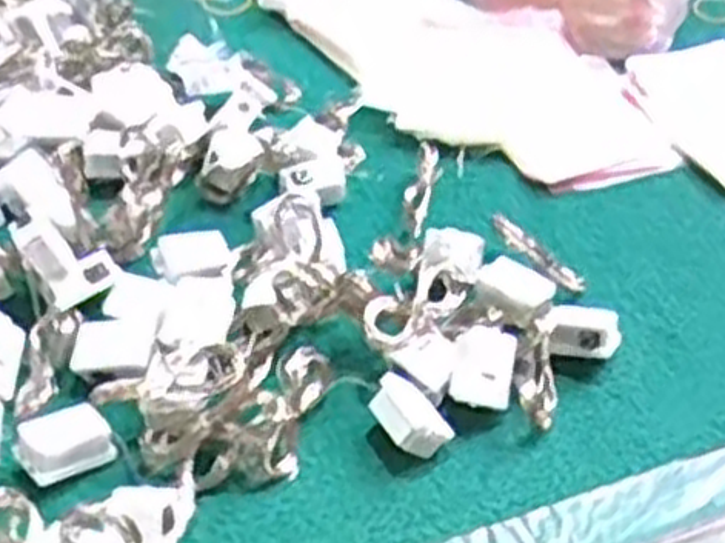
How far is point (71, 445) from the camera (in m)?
0.355
